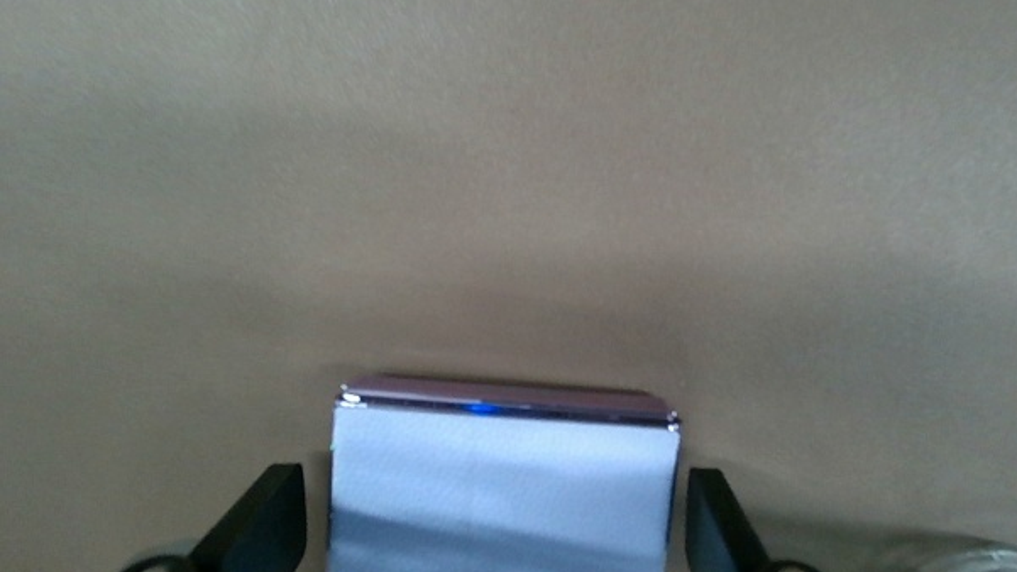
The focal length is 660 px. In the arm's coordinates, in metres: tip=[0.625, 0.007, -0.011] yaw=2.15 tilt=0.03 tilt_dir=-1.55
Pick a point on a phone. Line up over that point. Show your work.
Phone: pixel (498, 515)
Where the gripper would land: (502, 484)
Offset right in the image ≈ 0.001 m
Offset up in the image ≈ 0.003 m
Image right, in the arm's axes = (cos(yaw), sin(yaw)) = (cos(2.15), sin(2.15)) = (-0.547, 0.837)
Image up, in the arm's axes = (-sin(yaw), cos(yaw)) = (-0.837, -0.547)
Move = offset right * image right + offset up * image up = 0.001 * (-0.547, 0.837) + 0.003 * (-0.837, -0.547) = (-0.003, -0.001) m
Target = tip + move = (0.625, 0.007) + (-0.003, -0.001) = (0.622, 0.006) m
Length of the move = sqrt((-0.003)^2 + (-0.001)^2) = 0.003 m
Lined up before the move (within 0.02 m)? 0.003 < 0.02, so yes
